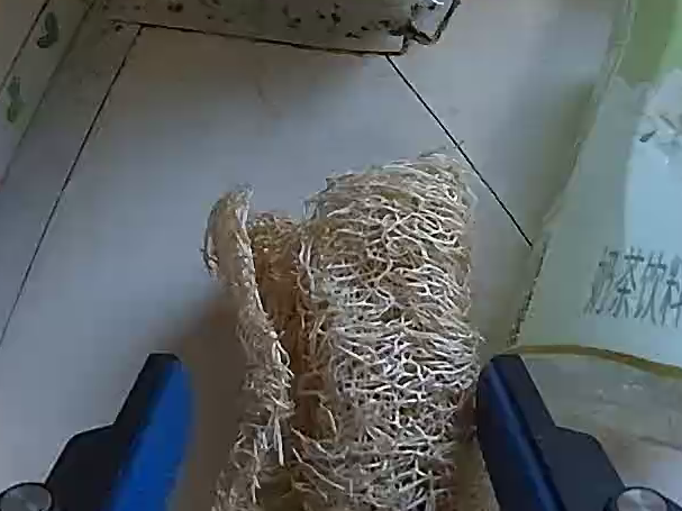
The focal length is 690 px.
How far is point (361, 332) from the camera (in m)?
0.119
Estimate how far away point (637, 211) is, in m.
0.113
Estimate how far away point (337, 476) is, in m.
0.112
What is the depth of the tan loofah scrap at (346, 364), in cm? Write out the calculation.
True size ~ 4.2 cm
Endpoints: (242, 371), (479, 356)
Size in the image = sqrt((479 - 242)**2 + (371 - 356)**2) = 237 px
Depth = focal length * true size / size in the image = 690 * 4.2 / 237 = 12.2 cm
